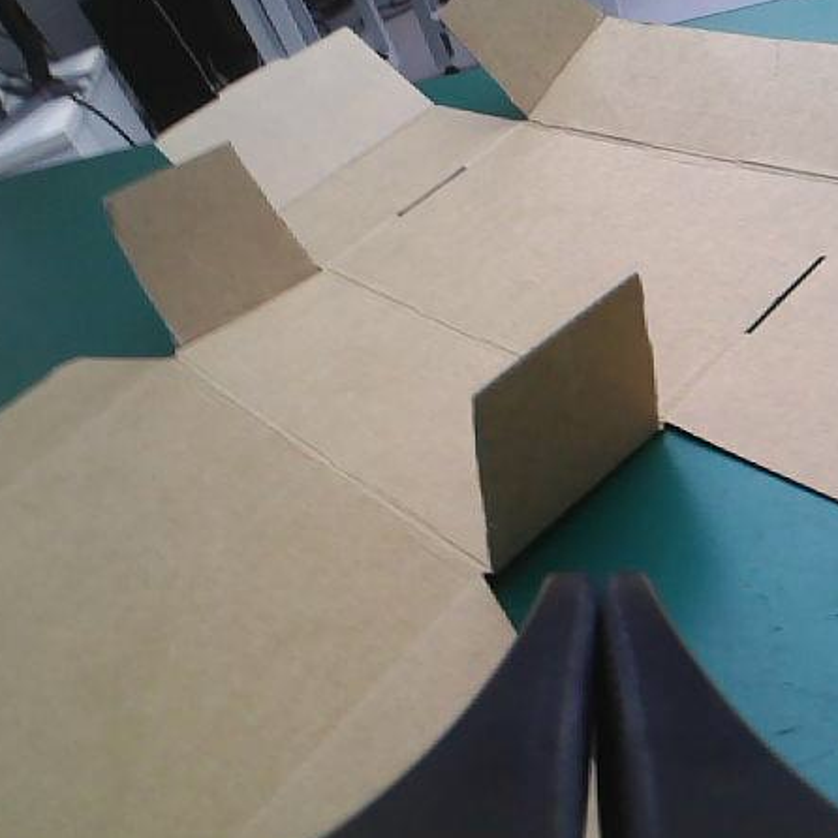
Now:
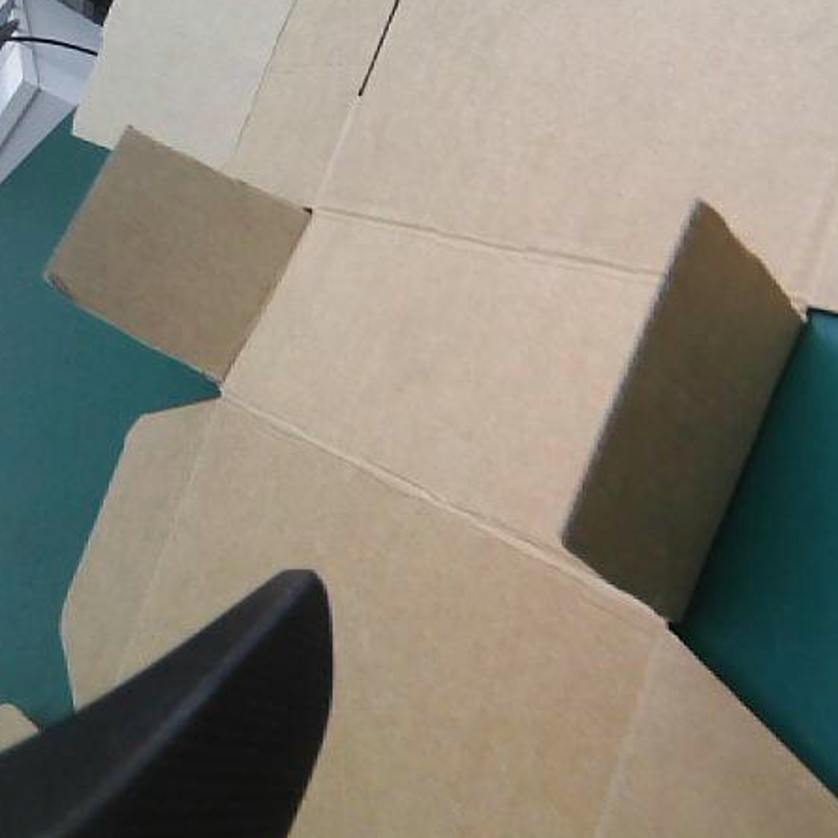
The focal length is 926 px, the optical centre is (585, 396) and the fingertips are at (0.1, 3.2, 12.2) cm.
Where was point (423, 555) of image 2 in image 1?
[302, 499]
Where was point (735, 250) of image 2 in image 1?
[640, 325]
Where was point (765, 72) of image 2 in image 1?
[692, 294]
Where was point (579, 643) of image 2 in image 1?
[406, 577]
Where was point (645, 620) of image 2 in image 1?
[467, 569]
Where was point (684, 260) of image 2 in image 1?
[605, 304]
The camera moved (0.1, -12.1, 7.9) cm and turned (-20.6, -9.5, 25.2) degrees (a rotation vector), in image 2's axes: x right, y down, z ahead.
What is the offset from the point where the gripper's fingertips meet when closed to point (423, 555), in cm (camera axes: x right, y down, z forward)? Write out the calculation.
Same point in image 1: (302, 499)
Lens distortion: small
Without the rotation = (302, 499) rotated by (20.6, 9.5, -25.2) degrees = (455, 250)
Shift in y = 250 - 555 = -305 px
Pixels from centre = 250 - 396 = -146 px
Depth = (focal length · move down - pixels from centre · move ahead) / shift = (926 · (-12.1) - (-146) · 7.9) / (-305) = (-11204.6 - (-1153.4)) / (-305) = -10051.2 / (-305) = 33.0 cm
Right of the camera = (x - centre x) · depth / focal length = (423 - 585) · 33.0 / 926 = -5.8 cm
Down from the camera = (y - centre y) · depth / focal length = (555 - 396) · 33.0 / 926 = 5.7 cm
From the fingertips = (right, down, depth) - fingertips = (-5.8, 5.7, 33.0) - (0.1, 3.2, 12.2) = (-5.9, 2.5, 20.8) cm
Would closing now pinch that exact spot? no
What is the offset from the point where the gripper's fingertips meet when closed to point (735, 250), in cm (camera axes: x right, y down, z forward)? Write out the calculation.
Same point in image 1: (640, 325)
Lens distortion: small
Without the rotation = (640, 325) rotated by (20.6, 9.5, -25.2) degrees = (688, -86)
Shift in y = -86 - 250 = -336 px
Pixels from centre = -86 - 396 = -482 px
Depth = (focal length · move down - pixels from centre · move ahead) / shift = (926 · (-12.1) - (-482) · 7.9) / (-336) = (-11204.6 - (-3807.8)) / (-336) = -7396.8 / (-336) = 22.0 cm
Right of the camera = (x - centre x) · depth / focal length = (735 - 585) · 22.0 / 926 = 3.6 cm
Down from the camera = (y - centre y) · depth / focal length = (250 - 396) · 22.0 / 926 = -3.5 cm
From the fingertips = (right, down, depth) - fingertips = (3.6, -3.5, 22.0) - (0.1, 3.2, 12.2) = (3.5, -6.7, 9.8) cm
Would closing now pinch that exact spot? no
